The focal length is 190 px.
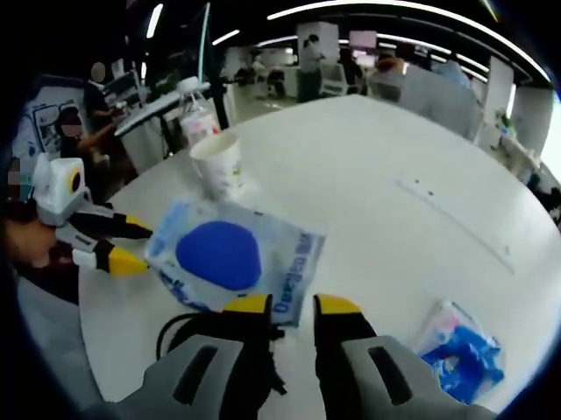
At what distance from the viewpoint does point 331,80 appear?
2.164 metres

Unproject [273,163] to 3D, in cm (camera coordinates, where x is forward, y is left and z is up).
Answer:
(31.8, 2.8, 8.8)

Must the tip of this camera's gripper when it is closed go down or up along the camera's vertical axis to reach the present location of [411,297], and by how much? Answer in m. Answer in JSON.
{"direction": "down", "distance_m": 0.031}

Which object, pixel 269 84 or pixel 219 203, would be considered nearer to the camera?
pixel 219 203

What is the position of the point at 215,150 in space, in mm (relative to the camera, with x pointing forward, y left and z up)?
(247, 108, 91)

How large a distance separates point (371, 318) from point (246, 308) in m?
0.123

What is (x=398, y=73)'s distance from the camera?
47.88 inches

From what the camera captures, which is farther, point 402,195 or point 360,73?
point 360,73

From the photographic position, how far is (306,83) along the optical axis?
2.601 meters

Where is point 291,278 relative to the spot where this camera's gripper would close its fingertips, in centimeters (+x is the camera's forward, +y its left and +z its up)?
(2.8, 0.9, -0.2)

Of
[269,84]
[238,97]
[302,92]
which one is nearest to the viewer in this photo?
[302,92]

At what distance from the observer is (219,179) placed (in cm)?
22.4

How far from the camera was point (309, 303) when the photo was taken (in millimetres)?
156

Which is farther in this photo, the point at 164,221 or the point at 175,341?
the point at 164,221

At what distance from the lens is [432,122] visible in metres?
0.520

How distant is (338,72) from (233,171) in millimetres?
2725

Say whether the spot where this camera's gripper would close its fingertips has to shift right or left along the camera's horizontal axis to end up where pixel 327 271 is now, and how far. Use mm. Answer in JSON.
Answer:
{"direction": "right", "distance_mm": 27}

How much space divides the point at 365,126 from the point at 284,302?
0.469 metres

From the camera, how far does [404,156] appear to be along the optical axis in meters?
0.322

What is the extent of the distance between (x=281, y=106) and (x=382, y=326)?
11.817 ft

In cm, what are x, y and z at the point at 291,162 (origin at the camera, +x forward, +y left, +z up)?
(31.6, -0.5, 8.8)

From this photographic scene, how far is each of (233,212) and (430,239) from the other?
9.99 inches

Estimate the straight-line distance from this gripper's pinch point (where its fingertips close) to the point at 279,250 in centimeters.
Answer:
6.5

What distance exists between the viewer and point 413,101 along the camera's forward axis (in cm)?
69.7

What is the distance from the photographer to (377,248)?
0.189 metres

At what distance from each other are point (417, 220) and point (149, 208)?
0.428 m

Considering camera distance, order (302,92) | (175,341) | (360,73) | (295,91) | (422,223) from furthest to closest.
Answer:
1. (295,91)
2. (302,92)
3. (360,73)
4. (422,223)
5. (175,341)
